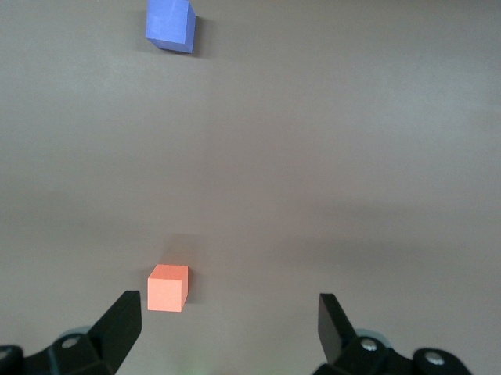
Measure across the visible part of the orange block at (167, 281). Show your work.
Real size ≈ 8.5 cm
Opposite edges: (166, 311), (168, 264)
Size in the image = sqrt((168 - 166)^2 + (311 - 264)^2) = 47 px
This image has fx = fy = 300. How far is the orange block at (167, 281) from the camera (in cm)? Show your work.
Depth = focal length * real size / size in the image = 300 * 8.5 / 47 = 54.3 cm
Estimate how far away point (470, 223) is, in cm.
57.9
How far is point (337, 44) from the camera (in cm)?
51.2
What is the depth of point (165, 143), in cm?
54.0
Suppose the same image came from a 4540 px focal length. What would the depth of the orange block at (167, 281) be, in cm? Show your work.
Depth = focal length * real size / size in the image = 4540 * 8.5 / 47 = 821.1 cm
